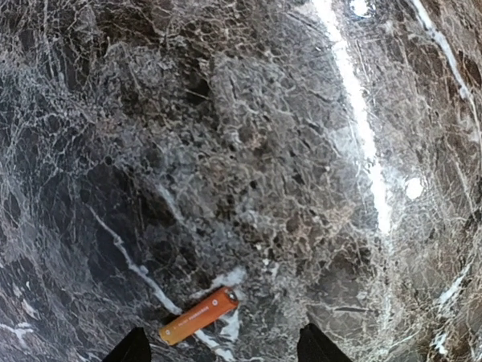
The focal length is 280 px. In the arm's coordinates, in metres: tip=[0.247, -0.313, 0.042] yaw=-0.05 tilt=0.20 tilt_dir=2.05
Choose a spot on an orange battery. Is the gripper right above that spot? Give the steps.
Orange battery: at (223, 301)
Going straight down, the gripper lands at: (229, 305)
Gap right in the image ≈ -0.002 m
Gap up in the image ≈ 0.002 m
Image right, in the arm's axes = (cos(yaw), sin(yaw)) = (cos(-0.05), sin(-0.05)) = (0.999, -0.050)
Image up, in the arm's axes = (-sin(yaw), cos(yaw)) = (0.050, 0.999)
Move = gap right × image right + gap up × image up = -0.002 × (0.999, -0.050) + 0.002 × (0.050, 0.999) = (-0.002, 0.002) m
New position = tip + move = (0.247, -0.313) + (-0.002, 0.002) = (0.245, -0.311) m
Length of the move = √((-0.002)² + 0.002²) = 0.003 m
Lined up (within 0.02 m)? 0.003 < 0.02, so yes
